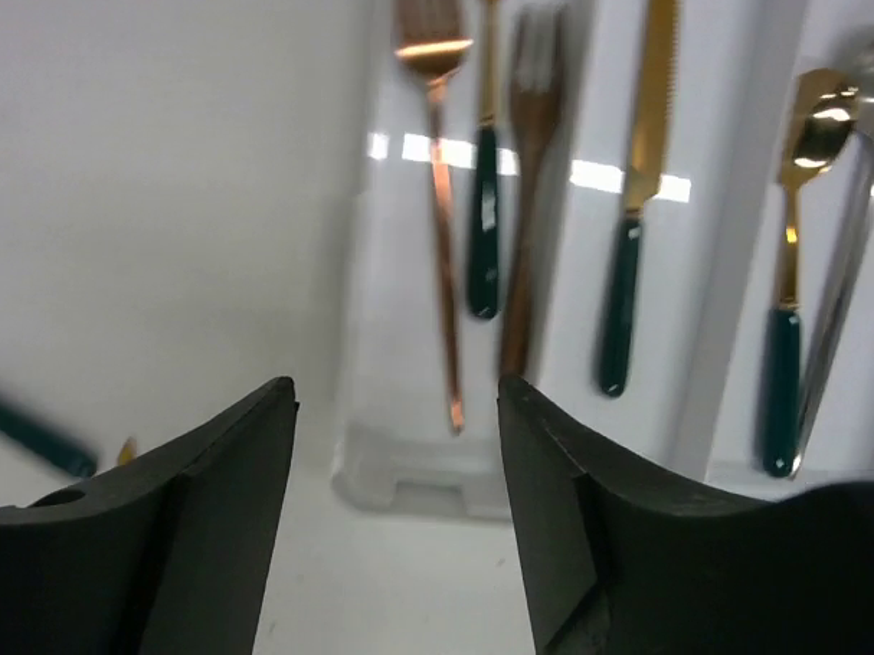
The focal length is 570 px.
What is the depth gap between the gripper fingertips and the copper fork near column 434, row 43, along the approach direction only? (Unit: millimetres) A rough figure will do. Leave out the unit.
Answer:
144
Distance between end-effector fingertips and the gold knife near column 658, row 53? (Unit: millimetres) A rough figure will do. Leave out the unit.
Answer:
185
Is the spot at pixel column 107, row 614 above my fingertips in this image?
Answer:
no
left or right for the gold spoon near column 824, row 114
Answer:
right
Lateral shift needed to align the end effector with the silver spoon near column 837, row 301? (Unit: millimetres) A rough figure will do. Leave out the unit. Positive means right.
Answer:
197
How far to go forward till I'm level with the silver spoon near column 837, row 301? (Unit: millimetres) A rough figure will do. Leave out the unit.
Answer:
86
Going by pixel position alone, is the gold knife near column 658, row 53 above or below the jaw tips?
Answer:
above
